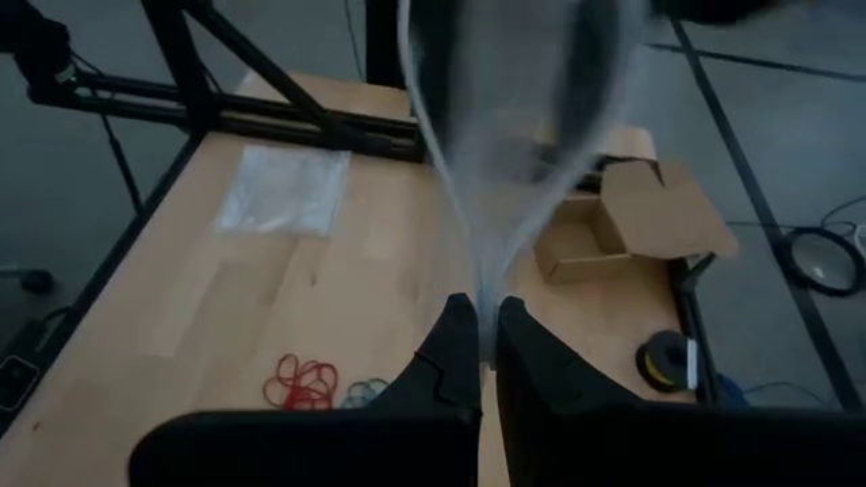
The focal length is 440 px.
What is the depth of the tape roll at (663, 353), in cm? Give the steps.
True size ≈ 6.9 cm
Edge pixels: (660, 332), (663, 391)
Size in pixels = √((663 − 660)² + (391 − 332)²) = 59 px
Depth = focal length × true size ÷ size in pixels = 440 × 6.9 ÷ 59 = 51.5 cm
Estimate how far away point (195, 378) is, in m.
0.469
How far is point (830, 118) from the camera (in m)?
2.149
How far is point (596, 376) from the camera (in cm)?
6.5
